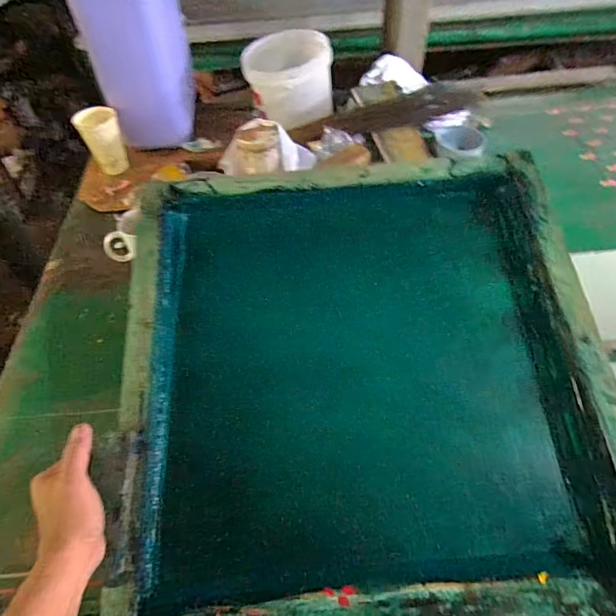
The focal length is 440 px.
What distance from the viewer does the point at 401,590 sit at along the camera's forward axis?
1.546ft

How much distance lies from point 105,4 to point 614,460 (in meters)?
1.142

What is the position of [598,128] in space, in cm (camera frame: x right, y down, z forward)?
(72.7, -45.0, 109.4)

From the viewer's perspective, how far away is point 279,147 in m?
0.896

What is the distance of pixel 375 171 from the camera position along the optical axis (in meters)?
0.717

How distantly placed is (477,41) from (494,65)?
0.453 feet

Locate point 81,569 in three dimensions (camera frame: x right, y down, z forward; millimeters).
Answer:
(-216, 250, 417)

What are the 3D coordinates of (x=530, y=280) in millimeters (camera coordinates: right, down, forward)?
(327, -40, 641)

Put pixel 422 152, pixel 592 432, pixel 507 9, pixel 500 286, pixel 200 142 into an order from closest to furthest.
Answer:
1. pixel 592 432
2. pixel 500 286
3. pixel 422 152
4. pixel 200 142
5. pixel 507 9

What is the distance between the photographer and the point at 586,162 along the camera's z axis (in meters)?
1.024

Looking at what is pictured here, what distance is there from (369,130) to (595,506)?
85.3 centimetres

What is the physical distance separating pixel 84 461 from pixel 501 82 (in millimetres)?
2258

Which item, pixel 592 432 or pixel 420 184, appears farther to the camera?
pixel 420 184

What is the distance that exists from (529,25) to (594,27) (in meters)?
0.238

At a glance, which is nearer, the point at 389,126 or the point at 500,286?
the point at 500,286

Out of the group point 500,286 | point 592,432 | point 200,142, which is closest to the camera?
point 592,432

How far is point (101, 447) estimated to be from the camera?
0.524 m

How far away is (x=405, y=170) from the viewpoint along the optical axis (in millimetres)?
719

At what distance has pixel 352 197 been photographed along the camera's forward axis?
706mm

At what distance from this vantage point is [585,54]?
179.7cm

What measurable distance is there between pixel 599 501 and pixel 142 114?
3.743 feet

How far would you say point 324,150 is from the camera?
0.983 m

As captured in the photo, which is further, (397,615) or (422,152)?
(422,152)
